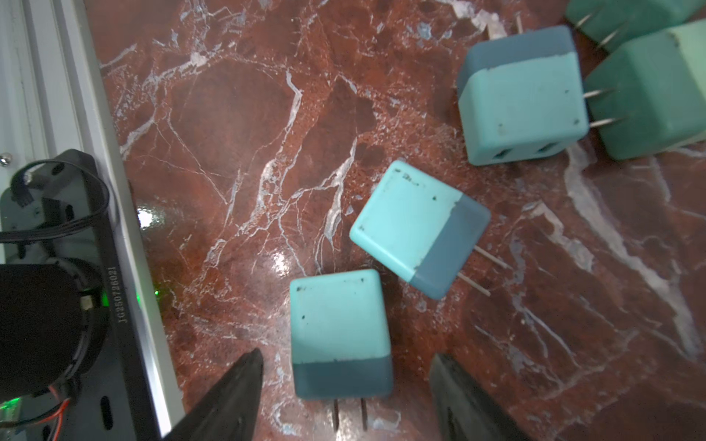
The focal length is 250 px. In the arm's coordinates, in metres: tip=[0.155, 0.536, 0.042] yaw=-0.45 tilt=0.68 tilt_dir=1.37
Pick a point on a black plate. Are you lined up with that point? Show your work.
Black plate: pixel (115, 305)
Spot straight below the gripper: (347, 361)
Gap right in the image ≈ -0.140 m
Gap up in the image ≈ 0.014 m
Image right, in the arm's axes = (cos(yaw), sin(yaw)) = (cos(-0.45), sin(-0.45)) = (0.900, -0.435)
Image up, in the arm's axes = (-sin(yaw), cos(yaw)) = (0.435, 0.900)
Move = gap right * image right + gap up * image up = -0.140 * (0.900, -0.435) + 0.014 * (0.435, 0.900) = (-0.120, 0.074) m
Target = tip + move = (0.155, 0.536) + (-0.120, 0.074) = (0.035, 0.610) m
Distance to move = sqrt((-0.120)^2 + 0.074^2) = 0.141 m
Lined up (within 0.02 m)? 0.141 >= 0.02, so no
